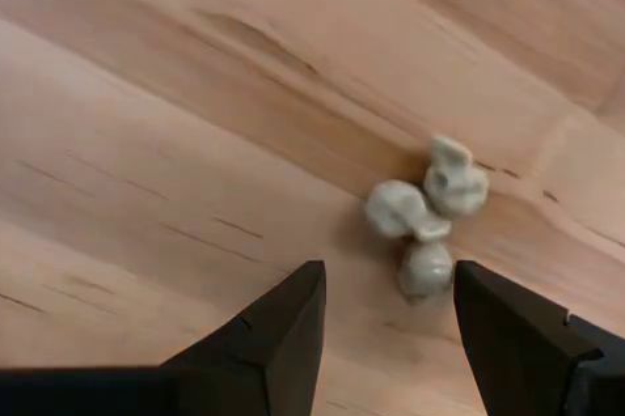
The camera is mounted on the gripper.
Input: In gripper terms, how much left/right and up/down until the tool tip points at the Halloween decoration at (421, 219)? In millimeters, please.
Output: 5 millimeters right and 18 millimeters up should do it.
